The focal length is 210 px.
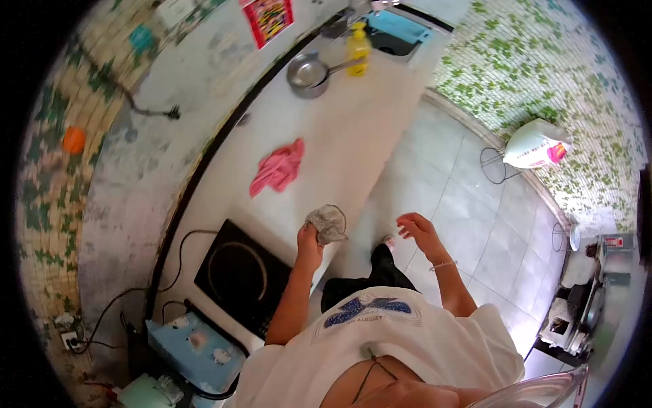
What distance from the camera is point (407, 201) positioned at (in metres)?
1.479

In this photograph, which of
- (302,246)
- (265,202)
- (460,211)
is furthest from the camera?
(460,211)

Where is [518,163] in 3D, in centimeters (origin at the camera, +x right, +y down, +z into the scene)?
(138.1, -39.8, 107.8)

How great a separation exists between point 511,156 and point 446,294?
1.445 m

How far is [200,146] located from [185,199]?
0.218 metres

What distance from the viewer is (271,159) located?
0.674 meters

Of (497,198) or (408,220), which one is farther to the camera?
(497,198)

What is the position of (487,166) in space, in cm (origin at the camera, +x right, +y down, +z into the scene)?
(137.2, -45.4, 148.0)

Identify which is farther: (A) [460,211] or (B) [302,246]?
(A) [460,211]

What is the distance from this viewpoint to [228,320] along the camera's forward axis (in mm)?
725

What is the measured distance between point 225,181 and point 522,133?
1984 mm

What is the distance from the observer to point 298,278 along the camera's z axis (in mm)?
422

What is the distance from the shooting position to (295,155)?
677 mm

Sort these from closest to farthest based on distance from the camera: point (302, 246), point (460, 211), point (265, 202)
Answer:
point (302, 246), point (265, 202), point (460, 211)

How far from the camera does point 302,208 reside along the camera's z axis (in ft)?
2.259

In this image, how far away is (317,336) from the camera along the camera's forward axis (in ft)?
0.919

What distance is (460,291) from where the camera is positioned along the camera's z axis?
0.382m

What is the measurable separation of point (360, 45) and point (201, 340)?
119.5 centimetres

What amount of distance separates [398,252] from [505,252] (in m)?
1.161

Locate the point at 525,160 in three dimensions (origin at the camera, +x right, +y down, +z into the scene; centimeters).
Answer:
(144.1, -42.5, 103.5)

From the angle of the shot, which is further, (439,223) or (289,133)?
(439,223)

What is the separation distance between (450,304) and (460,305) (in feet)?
0.083

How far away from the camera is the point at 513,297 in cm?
138.8
